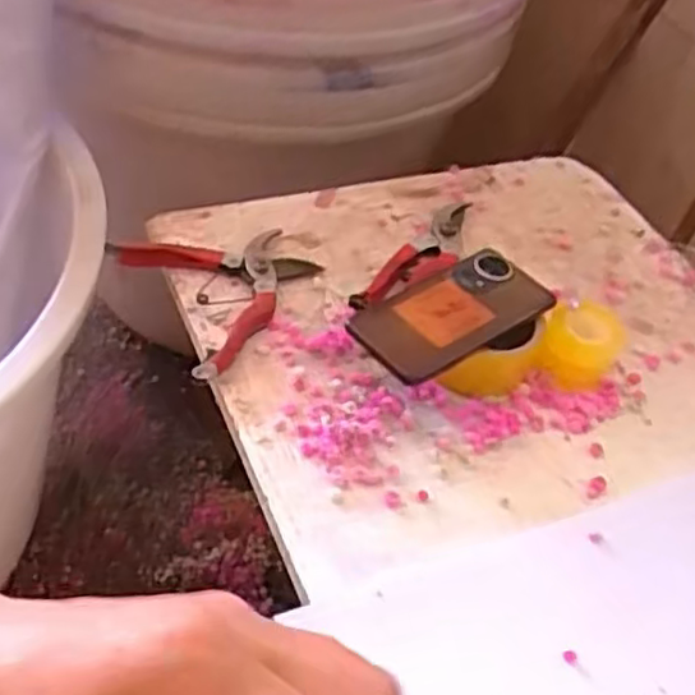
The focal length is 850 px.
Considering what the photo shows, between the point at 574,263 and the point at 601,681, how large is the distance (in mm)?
412

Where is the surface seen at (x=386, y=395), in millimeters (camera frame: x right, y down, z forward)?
(25, 37, 653)

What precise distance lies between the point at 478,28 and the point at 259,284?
0.485m

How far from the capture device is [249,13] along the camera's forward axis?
0.875m

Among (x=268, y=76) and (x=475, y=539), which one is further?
(x=268, y=76)

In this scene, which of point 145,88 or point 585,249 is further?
point 145,88

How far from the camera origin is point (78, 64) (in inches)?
36.97

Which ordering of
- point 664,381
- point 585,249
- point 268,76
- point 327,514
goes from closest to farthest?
point 327,514
point 664,381
point 585,249
point 268,76

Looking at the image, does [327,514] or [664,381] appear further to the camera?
[664,381]

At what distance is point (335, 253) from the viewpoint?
2.611ft

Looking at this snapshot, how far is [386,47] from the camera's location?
0.955 metres

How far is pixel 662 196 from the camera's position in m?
1.431

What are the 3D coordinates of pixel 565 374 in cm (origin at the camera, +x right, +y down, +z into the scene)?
(16.5, 2.3, 69.8)

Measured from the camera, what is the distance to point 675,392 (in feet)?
2.412

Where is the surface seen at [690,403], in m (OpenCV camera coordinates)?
(0.269, 0.047, 0.731)

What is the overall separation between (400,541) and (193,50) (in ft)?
1.932

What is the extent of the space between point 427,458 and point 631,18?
2.313 feet

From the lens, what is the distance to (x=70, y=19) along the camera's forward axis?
2.995ft

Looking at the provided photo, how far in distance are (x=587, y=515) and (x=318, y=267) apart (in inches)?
11.87

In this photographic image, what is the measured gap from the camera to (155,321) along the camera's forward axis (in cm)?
146.0

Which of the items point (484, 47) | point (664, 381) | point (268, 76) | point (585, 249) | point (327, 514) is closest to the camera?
point (327, 514)

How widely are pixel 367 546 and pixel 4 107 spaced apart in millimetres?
582

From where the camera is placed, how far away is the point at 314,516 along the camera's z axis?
578 mm
